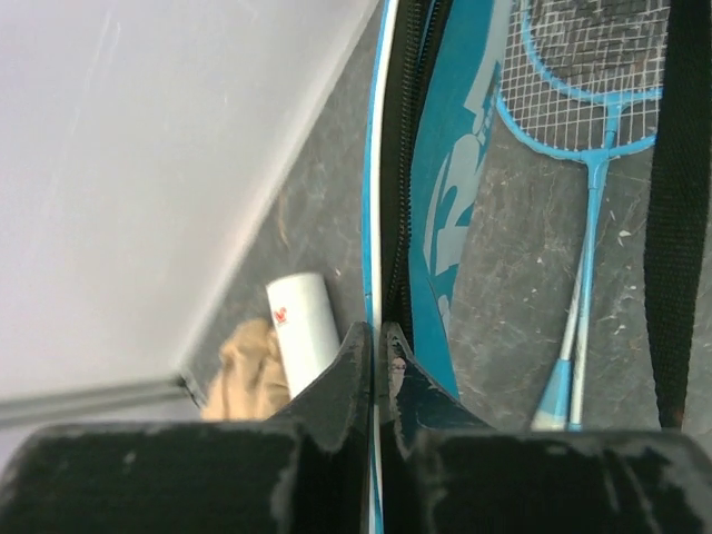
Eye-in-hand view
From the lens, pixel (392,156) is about 12.8 cm away.
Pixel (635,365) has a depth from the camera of 35.3 cm.
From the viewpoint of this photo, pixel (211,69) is 51.5 cm away.
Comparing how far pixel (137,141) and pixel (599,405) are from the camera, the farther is pixel (137,141).
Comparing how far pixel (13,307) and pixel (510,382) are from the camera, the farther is pixel (13,307).
